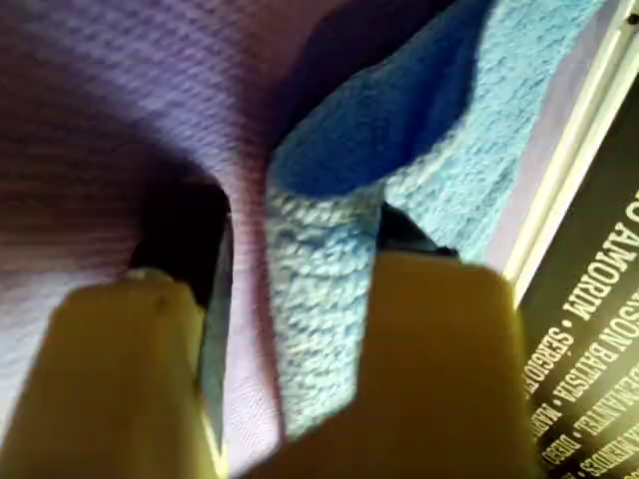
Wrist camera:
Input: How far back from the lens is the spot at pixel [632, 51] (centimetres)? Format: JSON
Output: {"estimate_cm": 28.7}
